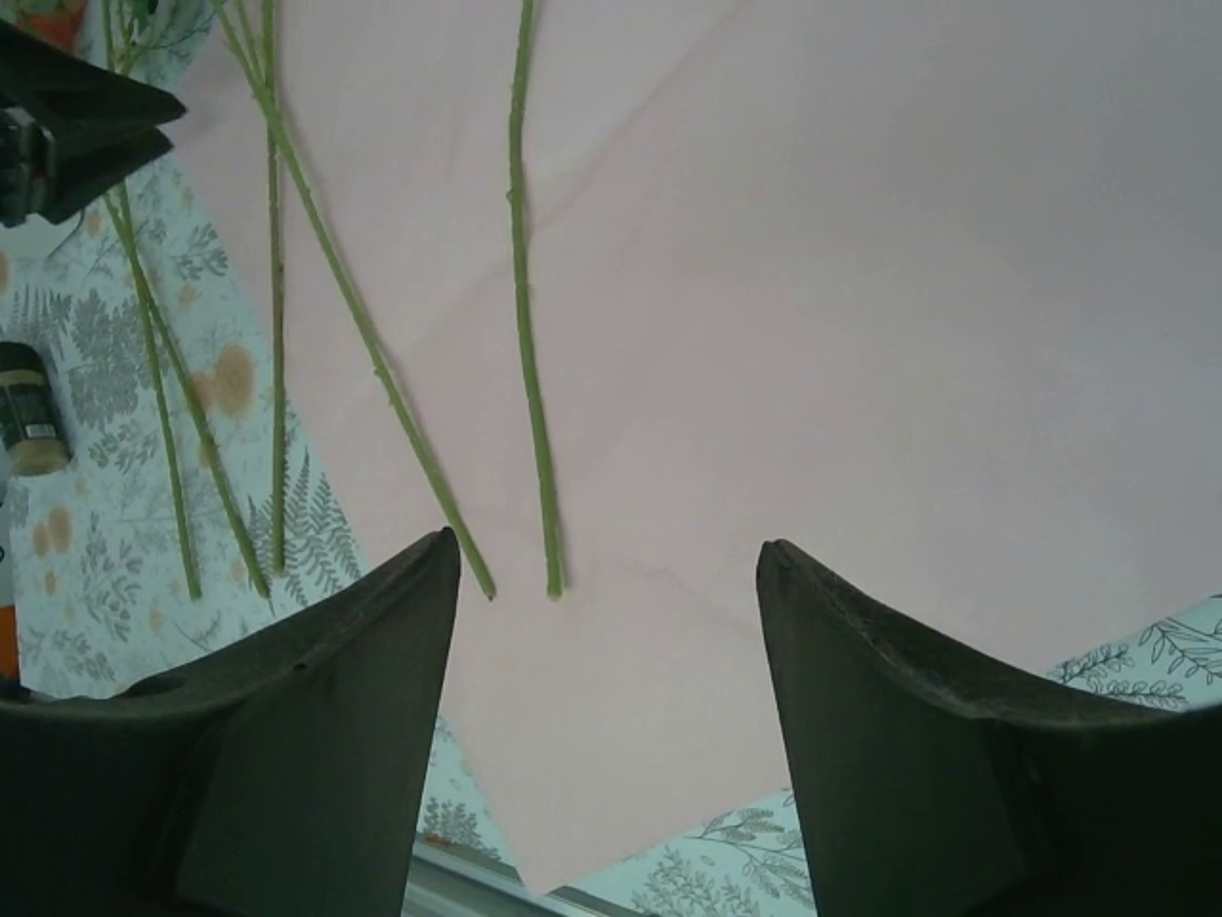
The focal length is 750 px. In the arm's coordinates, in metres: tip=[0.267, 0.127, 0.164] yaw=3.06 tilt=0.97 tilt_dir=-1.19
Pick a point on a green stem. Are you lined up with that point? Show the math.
Green stem: pixel (554, 545)
Where the gripper would land if it went straight down: (837, 497)
Gap right in the picture ≈ -0.128 m
Gap up in the picture ≈ -0.029 m
Picture right, in the arm's axes = (cos(yaw), sin(yaw)) = (cos(3.06), sin(3.06)) = (-0.997, 0.082)
Picture up, in the arm's axes = (-sin(yaw), cos(yaw)) = (-0.082, -0.997)
Move = gap right · picture right + gap up · picture up = -0.128 · (-0.997, 0.082) + (-0.029) · (-0.082, -0.997) = (0.130, 0.018) m
New position = tip + move = (0.267, 0.127) + (0.130, 0.018) = (0.397, 0.145) m
Distance to move = √(0.130² + 0.018²) = 0.131 m
Lined up (within 0.02 m)? 0.131 ≥ 0.02, so no
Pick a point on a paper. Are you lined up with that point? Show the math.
Paper: pixel (875, 266)
Where the gripper would land if it went straight down: (837, 497)
Gap right in the picture ≈ 0.013 m
Gap up in the picture ≈ 0.082 m
Picture right, in the arm's axes = (cos(yaw), sin(yaw)) = (cos(3.06), sin(3.06)) = (-0.997, 0.082)
Picture up, in the arm's axes = (-sin(yaw), cos(yaw)) = (-0.082, -0.997)
Move = gap right · picture right + gap up · picture up = 0.013 · (-0.997, 0.082) + 0.082 · (-0.082, -0.997) = (-0.020, -0.081) m
New position = tip + move = (0.267, 0.127) + (-0.020, -0.081) = (0.247, 0.046) m
Distance to move = √((-0.020)² + (-0.081)²) = 0.083 m
Lined up (within 0.02 m)? 0.083 ≥ 0.02, so no
